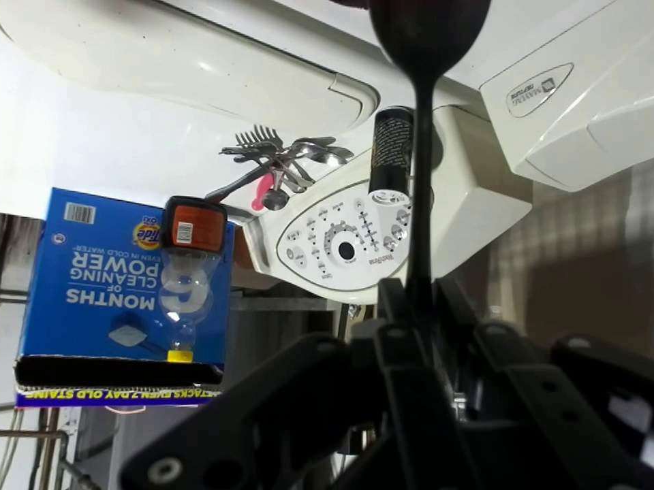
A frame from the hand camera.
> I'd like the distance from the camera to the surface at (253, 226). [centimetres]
88.1 cm
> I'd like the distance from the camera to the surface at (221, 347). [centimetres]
82.0 cm
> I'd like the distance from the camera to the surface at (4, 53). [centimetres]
43.7 cm
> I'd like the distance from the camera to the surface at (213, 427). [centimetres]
9.2 cm
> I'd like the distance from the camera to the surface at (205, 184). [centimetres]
72.0 cm
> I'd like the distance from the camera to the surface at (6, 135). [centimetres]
59.7 cm
